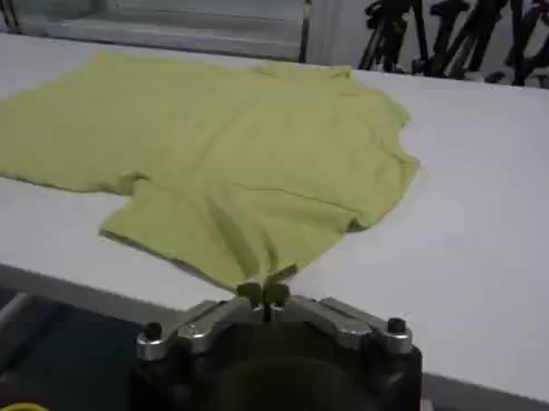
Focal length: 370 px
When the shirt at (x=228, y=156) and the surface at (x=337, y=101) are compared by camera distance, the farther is the surface at (x=337, y=101).
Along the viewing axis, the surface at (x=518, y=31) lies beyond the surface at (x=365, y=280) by 91 cm.
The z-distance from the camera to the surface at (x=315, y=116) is 48 cm.
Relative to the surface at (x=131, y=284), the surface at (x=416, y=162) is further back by 14 cm.
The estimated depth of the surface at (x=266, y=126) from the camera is 44 cm.
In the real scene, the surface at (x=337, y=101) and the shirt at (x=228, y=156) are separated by 23 cm, point to point.
